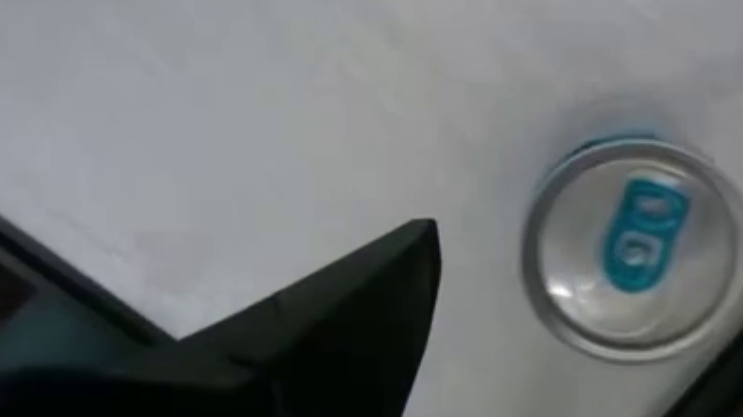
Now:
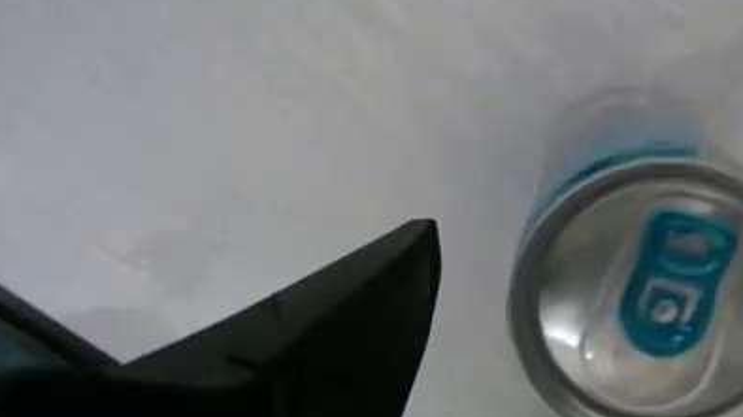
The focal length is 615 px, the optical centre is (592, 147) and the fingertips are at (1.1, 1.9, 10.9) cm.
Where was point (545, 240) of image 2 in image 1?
[546, 202]
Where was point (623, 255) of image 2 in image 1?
[604, 215]
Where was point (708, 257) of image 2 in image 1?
[668, 216]
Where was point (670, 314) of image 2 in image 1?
[639, 258]
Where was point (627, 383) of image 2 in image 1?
[607, 315]
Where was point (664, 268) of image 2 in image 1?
[635, 224]
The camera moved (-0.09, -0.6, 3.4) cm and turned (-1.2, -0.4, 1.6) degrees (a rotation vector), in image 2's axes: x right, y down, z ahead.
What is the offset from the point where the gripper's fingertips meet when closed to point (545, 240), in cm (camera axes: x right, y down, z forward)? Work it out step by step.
Same point in image 1: (546, 202)
Lens distortion: small
Corrected for the turn = (546, 202) rotated by (1.2, 0.4, -1.6) degrees = (552, 190)
Disparity in y = 190 - 240 = -50 px
Pixels from centre = 190 - 147 = 43 px
Depth = (focal length · move down - pixels from centre · move ahead) / disparity = (615 · (-0.6) - 43 · 3.4) / (-50) = (-369 - 146.2) / (-50) = -515.2 / (-50) = 10.3 cm
Right of the camera = (x - centre x) · depth / focal length = (545 - 592) · 10.3 / 615 = -0.8 cm
Down from the camera = (y - centre y) · depth / focal length = (240 - 147) · 10.3 / 615 = 1.6 cm
From the fingertips = (right, down, depth) - fingertips = (-0.8, 1.6, 10.3) - (1.1, 1.9, 10.9) = (-1.9, -0.3, -0.6) cm
Would the fingertips close on that exact spot? yes
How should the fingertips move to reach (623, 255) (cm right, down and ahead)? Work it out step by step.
Same point in image 1: (604, 215)
Lens distortion: small
Corrected for the turn = (604, 215) rotated by (1.2, 0.4, -1.6) degrees = (610, 202)
Disparity in y = 202 - 255 = -53 px
Pixels from centre = 202 - 147 = 55 px
Depth = (focal length · move down - pixels from centre · move ahead) / disparity = (615 · (-0.6) - 55 · 3.4) / (-53) = (-369 - 187) / (-53) = -556 / (-53) = 10.5 cm
Right of the camera = (x - centre x) · depth / focal length = (623 - 592) · 10.5 / 615 = 0.5 cm
Down from the camera = (y - centre y) · depth / focal length = (255 - 147) · 10.5 / 615 = 1.8 cm
From the fingertips = (right, down, depth) - fingertips = (0.5, 1.8, 10.5) - (1.1, 1.9, 10.9) = (-0.6, -0.1, -0.4) cm
Would the fingertips close on that exact spot? yes
